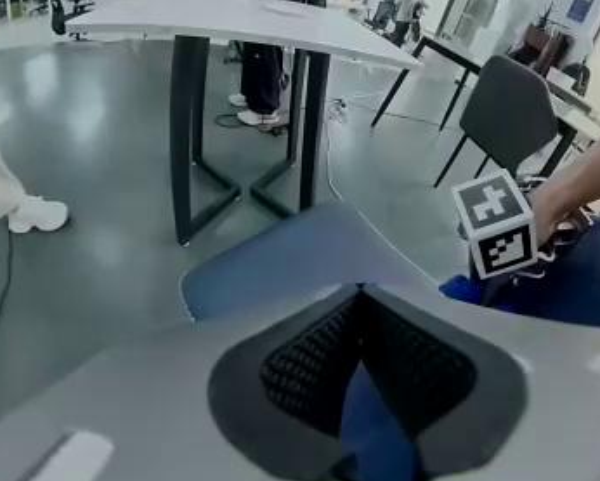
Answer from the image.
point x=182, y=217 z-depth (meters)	0.9
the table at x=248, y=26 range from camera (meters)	0.4
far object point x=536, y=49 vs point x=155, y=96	point x=536, y=49
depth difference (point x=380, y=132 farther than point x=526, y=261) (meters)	1.5
